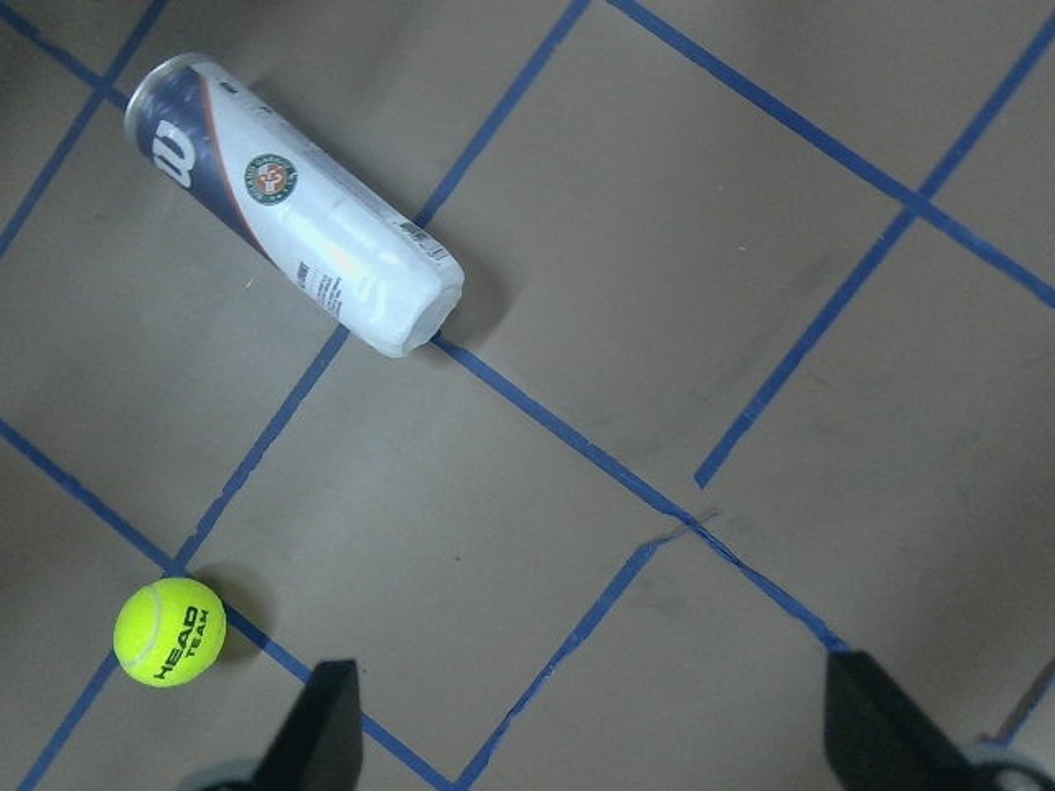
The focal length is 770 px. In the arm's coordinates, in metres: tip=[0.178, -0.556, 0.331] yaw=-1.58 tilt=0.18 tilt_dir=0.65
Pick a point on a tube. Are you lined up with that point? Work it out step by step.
Tube: at (297, 223)
Spot straight below the gripper: (613, 506)
Offset right in the image ≈ -0.171 m
Offset up in the image ≈ 0.169 m
Image right, in the arm's axes = (cos(yaw), sin(yaw)) = (cos(-1.58), sin(-1.58)) = (-0.009, -1.000)
Image up, in the arm's axes = (-sin(yaw), cos(yaw)) = (1.000, -0.009)
Move = offset right × image right + offset up × image up = -0.171 × (-0.009, -1.000) + 0.169 × (1.000, -0.009) = (0.171, 0.169) m
Target = tip + move = (0.178, -0.556) + (0.171, 0.169) = (0.349, -0.387) m
Length of the move = √(0.171² + 0.169²) = 0.240 m
Lined up (within 0.02 m)? 0.240 ≥ 0.02, so no
